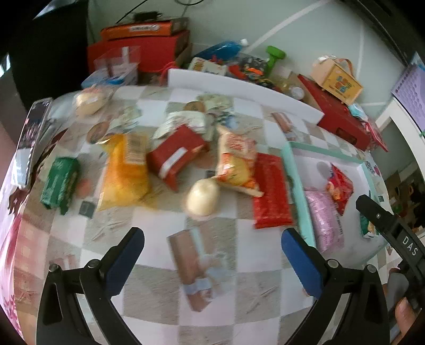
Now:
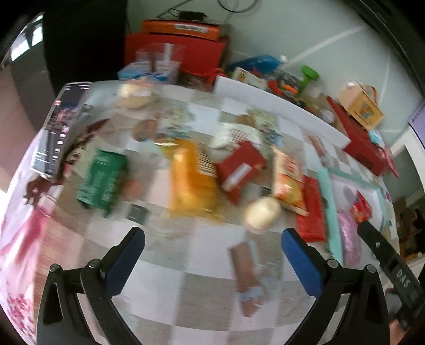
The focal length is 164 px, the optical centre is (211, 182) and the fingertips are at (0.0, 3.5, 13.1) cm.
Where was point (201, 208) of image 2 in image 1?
[132, 198]
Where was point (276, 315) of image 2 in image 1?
[234, 311]
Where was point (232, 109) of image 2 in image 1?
[182, 98]
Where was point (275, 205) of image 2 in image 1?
[211, 186]
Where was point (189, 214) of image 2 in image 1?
[124, 204]
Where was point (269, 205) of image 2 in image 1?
[203, 187]
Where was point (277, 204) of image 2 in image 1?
[214, 185]
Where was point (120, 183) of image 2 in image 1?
[73, 183]
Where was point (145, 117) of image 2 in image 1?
[98, 121]
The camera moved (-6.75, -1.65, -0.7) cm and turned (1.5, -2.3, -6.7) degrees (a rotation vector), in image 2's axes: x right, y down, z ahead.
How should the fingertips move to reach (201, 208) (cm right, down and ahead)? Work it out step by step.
In image 1: (132, 198)
Lens distortion: too large to triangulate
Depth by eye ≈ 16.8 cm
Right of the camera = (x - centre x) · depth / focal length = (201 - 211) · 16.8 / 164 = -1.0 cm
Down from the camera = (y - centre y) · depth / focal length = (208 - 182) · 16.8 / 164 = 2.7 cm
Offset = (right, down, depth) - fingertips = (-1.0, 2.7, 16.8) - (0.0, 3.5, 13.1) = (-1.0, -0.8, 3.7) cm
Would the fingertips close on that exact spot? no
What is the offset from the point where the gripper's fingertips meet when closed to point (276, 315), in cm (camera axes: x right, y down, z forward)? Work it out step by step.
In image 1: (234, 311)
Lens distortion: too large to triangulate
Depth by eye ≈ 14.2 cm
Right of the camera ≈ 8.1 cm
Down from the camera ≈ 16.8 cm
Offset = (right, down, depth) - fingertips = (8.1, 16.8, 14.2) - (0.0, 3.5, 13.1) = (8.1, 13.3, 1.1) cm
Would the fingertips close on that exact spot? no
